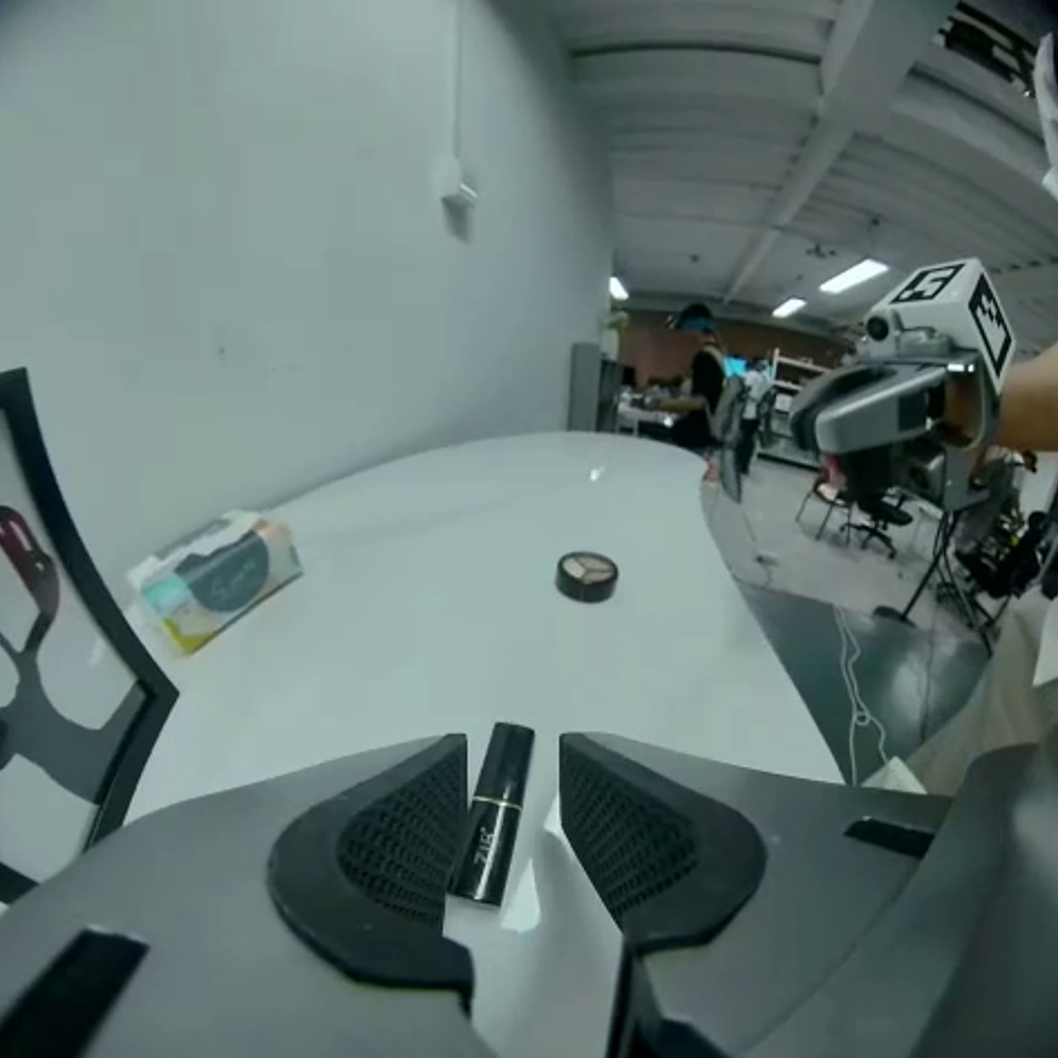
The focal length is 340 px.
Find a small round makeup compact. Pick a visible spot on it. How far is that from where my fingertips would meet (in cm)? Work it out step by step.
Where the fingertips would meet: pixel (528, 726), depth ≈ 11.0 cm
Small round makeup compact: pixel (584, 573), depth ≈ 25.4 cm
Forward = object depth − fingertip depth = 25.4 − 11.0 = 14.4 cm
Right of the fingertips ≈ 5.3 cm
Down from the fingertips ≈ -5.2 cm
Total distance = √(forward² + right² + down²) = √(14.4² + 5.3² + (-5.2)²) = 16.2 cm
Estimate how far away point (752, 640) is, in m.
0.214
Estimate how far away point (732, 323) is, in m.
3.679
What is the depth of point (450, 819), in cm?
9.7
